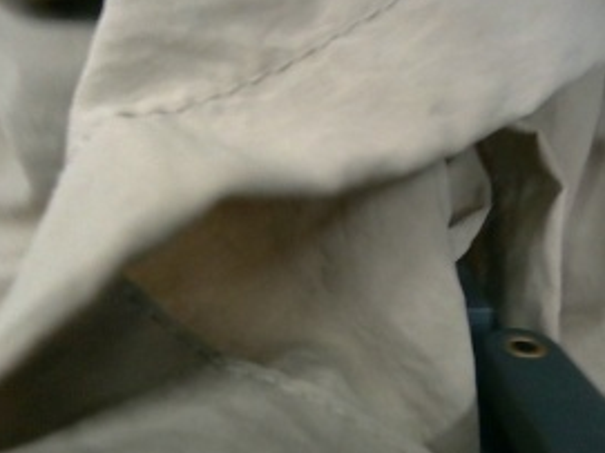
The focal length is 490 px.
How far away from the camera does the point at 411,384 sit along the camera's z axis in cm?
6.6

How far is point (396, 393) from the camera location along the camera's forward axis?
66mm

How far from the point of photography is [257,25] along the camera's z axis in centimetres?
7.4

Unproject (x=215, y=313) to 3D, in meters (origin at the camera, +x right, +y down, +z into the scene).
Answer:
(-0.013, 0.013, 0.076)

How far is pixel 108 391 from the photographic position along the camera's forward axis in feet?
0.227

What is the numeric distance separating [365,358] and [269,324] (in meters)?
0.016

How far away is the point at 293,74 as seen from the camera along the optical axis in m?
0.073

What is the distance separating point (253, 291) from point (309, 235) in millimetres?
12

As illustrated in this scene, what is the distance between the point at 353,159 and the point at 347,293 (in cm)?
2.0

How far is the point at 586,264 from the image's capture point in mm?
108

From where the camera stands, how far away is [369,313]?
7.3 centimetres

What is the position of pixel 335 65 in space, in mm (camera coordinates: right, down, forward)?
(5, -24, 73)

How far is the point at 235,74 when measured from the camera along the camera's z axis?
0.240ft
